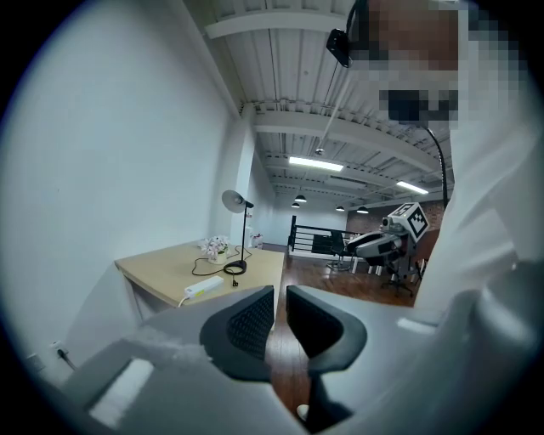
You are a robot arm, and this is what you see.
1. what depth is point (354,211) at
Roughly 4.60 m from the viewpoint.
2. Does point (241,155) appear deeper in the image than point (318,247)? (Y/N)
N.
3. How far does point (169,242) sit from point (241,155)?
The distance is about 1.44 m.
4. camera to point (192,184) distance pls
Maybe 1.16 m.
